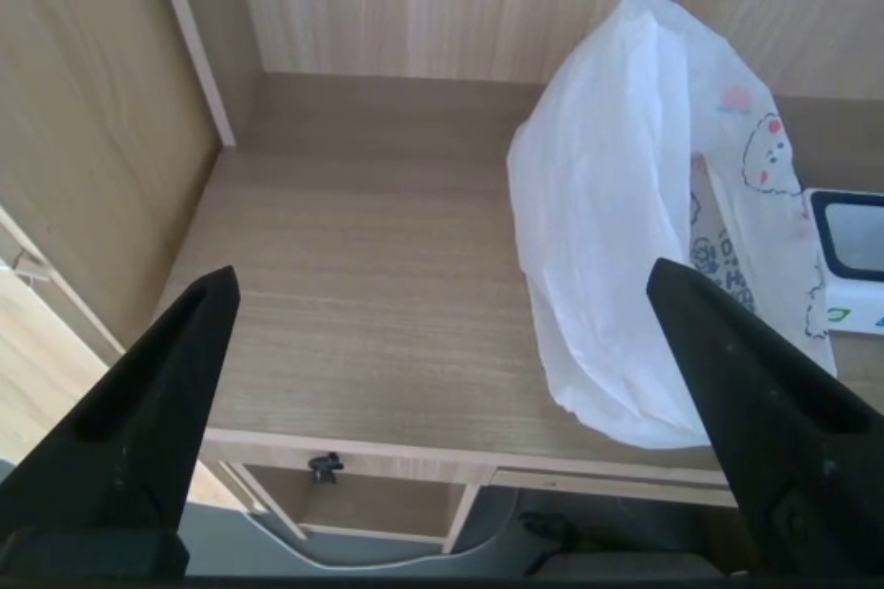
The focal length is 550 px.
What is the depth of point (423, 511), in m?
0.964
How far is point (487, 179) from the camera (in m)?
0.580
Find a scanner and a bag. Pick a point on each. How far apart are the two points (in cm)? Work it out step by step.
Scanner: at (866, 246), depth: about 45.0 cm
Bag: at (637, 246), depth: about 34.8 cm
Gap across the image: about 24.0 cm
Depth gap = 45.0 - 34.8 = 10.2 cm
Total distance = sqrt(gap across the image^2 + depth gap^2) = sqrt(24.0^2 + 10.2^2) = 26.1 cm
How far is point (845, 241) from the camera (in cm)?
45.3
